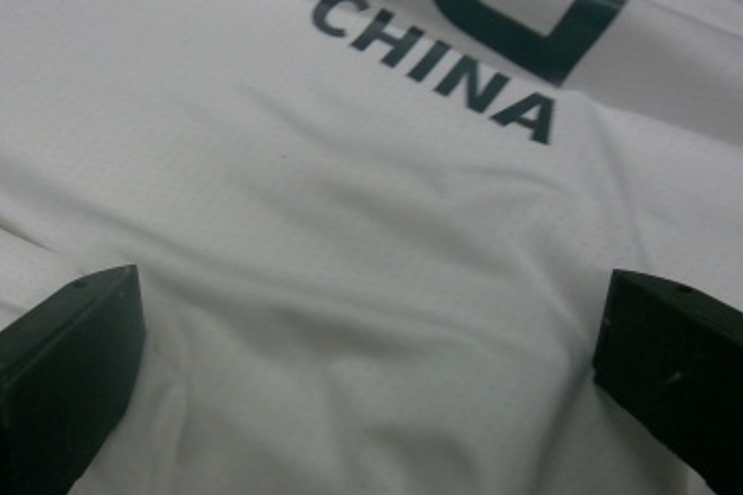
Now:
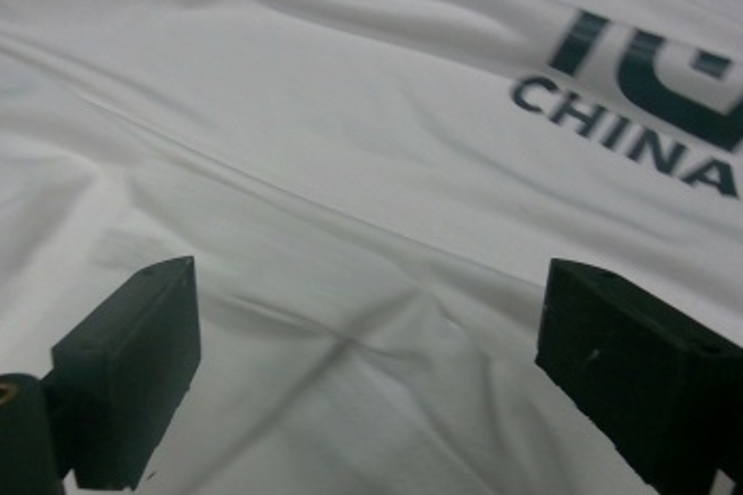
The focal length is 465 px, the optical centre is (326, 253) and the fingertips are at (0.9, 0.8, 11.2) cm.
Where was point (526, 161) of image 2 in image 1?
[313, 99]
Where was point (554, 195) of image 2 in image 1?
[337, 141]
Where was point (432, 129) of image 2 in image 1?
[206, 61]
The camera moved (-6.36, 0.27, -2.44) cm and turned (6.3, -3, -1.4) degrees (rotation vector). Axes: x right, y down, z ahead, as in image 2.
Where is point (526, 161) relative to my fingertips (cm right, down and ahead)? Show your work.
In image 1: (313, 99)
Lens distortion: small
Corrected for the turn = (313, 99) rotated by (-6.3, 3, 1.4) degrees = (340, 154)
Parallax in x = 340 - 526 = -186 px
Pixels from centre = 340 - 326 = 14 px
Depth = (focal length * move right - pixels from centre * move ahead) / parallax = (465 * (-6.36) - 14 * (-2.44)) / (-186) = (-2957.4 - (-34.16)) / (-186) = -2923.24 / (-186) = 15.7 cm
Right of the camera = (x - centre x) * depth / focal length = (526 - 326) * 15.7 / 465 = 6.8 cm
Down from the camera = (y - centre y) * depth / focal length = (161 - 253) * 15.7 / 465 = -3.1 cm
Offset = (right, down, depth) - fingertips = (6.8, -3.1, 15.7) - (0.9, 0.8, 11.2) = (5.9, -3.9, 4.5) cm
Between the fingers? no
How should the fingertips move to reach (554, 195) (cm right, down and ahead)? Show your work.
In image 1: (337, 141)
Lens distortion: small
Corrected for the turn = (337, 141) rotated by (-6.3, 3, 1.4) degrees = (363, 194)
Parallax in x = 363 - 554 = -191 px
Pixels from centre = 363 - 326 = 37 px
Depth = (focal length * move right - pixels from centre * move ahead) / parallax = (465 * (-6.36) - 37 * (-2.44)) / (-191) = (-2957.4 - (-90.28)) / (-191) = -2867.12 / (-191) = 15.0 cm
Right of the camera = (x - centre x) * depth / focal length = (554 - 326) * 15.0 / 465 = 7.4 cm
Down from the camera = (y - centre y) * depth / focal length = (195 - 253) * 15.0 / 465 = -1.9 cm
Offset = (right, down, depth) - fingertips = (7.4, -1.9, 15.0) - (0.9, 0.8, 11.2) = (6.5, -2.7, 3.8) cm
Between the fingers? no
